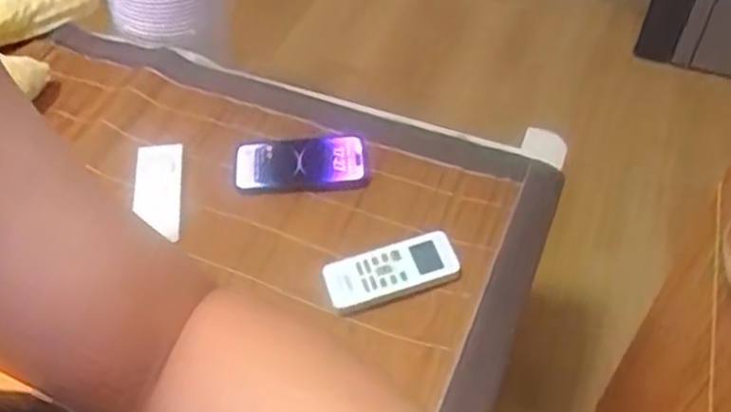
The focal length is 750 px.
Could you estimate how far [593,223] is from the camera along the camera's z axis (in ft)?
5.107

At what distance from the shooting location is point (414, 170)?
32.67 inches

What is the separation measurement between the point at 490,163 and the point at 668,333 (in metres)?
0.272

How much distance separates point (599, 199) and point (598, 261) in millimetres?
132

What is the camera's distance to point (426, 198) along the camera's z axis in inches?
32.13

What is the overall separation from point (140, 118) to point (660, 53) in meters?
1.065

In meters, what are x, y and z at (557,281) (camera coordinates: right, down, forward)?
(0.414, 0.162, 1.623)

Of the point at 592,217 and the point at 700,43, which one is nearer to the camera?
the point at 700,43

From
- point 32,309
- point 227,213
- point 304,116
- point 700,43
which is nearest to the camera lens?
point 32,309

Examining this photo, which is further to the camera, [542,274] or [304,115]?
[542,274]

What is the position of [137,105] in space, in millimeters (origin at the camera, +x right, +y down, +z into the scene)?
(-282, -124, 929)

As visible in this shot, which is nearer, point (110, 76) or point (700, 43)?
point (110, 76)

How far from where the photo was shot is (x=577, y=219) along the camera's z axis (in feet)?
5.295

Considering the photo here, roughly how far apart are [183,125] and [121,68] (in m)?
0.126

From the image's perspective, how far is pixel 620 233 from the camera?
151.0 centimetres

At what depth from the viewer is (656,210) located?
148.1cm

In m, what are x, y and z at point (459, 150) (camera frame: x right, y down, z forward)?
(0.107, -0.063, 0.856)

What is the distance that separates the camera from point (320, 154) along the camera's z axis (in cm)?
85.3

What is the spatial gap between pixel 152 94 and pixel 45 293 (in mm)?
679

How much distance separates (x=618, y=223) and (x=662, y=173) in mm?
130

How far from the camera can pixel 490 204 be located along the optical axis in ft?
2.597

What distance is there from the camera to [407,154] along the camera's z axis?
0.837 meters

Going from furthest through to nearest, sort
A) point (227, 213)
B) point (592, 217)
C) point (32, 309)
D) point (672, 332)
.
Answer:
point (592, 217) > point (227, 213) > point (672, 332) > point (32, 309)
